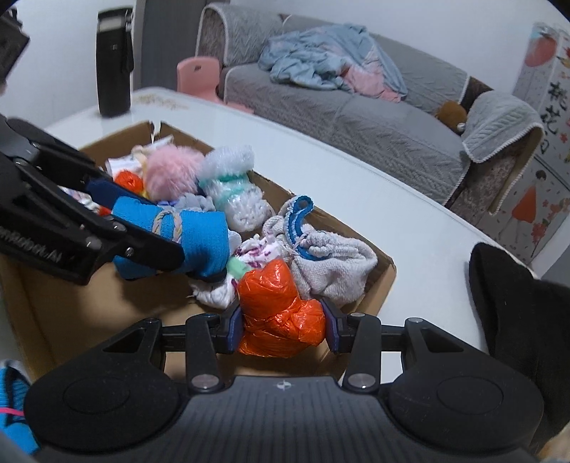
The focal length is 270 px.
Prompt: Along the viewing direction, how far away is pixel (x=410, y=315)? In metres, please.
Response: approximately 0.216 m

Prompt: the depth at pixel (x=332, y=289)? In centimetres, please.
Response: approximately 17.7 cm

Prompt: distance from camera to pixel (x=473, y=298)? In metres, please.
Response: approximately 0.238 m

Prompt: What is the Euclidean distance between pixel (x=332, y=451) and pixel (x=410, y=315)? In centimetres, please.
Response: approximately 21.3 cm

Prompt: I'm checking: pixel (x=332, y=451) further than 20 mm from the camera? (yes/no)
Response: yes

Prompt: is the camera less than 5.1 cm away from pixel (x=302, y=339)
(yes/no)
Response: no

